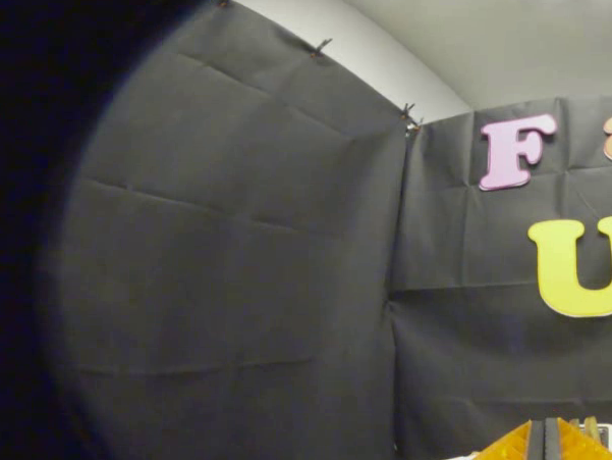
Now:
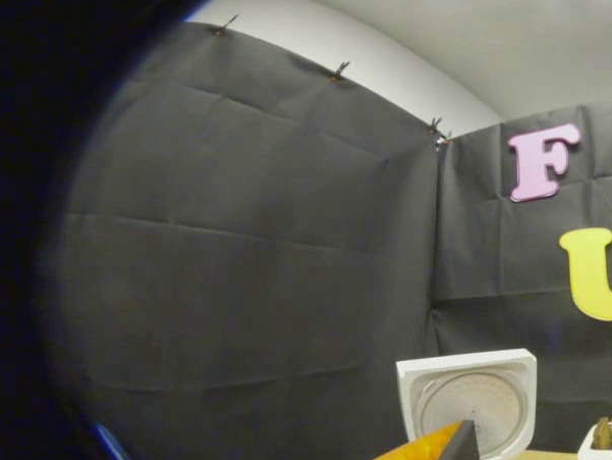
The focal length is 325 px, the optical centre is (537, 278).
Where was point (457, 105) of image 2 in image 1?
[430, 93]
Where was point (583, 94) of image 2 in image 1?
[562, 88]
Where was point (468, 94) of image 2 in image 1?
[442, 83]
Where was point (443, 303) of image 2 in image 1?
[401, 294]
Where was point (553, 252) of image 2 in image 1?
[521, 243]
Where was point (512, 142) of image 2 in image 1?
[486, 129]
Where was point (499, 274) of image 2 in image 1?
[461, 265]
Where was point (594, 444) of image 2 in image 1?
hidden
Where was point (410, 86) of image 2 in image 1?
[388, 72]
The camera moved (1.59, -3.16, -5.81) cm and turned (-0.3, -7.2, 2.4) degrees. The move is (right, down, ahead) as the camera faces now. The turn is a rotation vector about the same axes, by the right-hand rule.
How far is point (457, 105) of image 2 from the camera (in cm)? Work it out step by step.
Same point in image 1: (430, 93)
Lens distortion: too large to triangulate
Depth by eye ≈ 258.0 cm
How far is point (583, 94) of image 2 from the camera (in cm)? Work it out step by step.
Same point in image 1: (562, 88)
Lens distortion: too large to triangulate
Depth by eye ≈ 257.9 cm
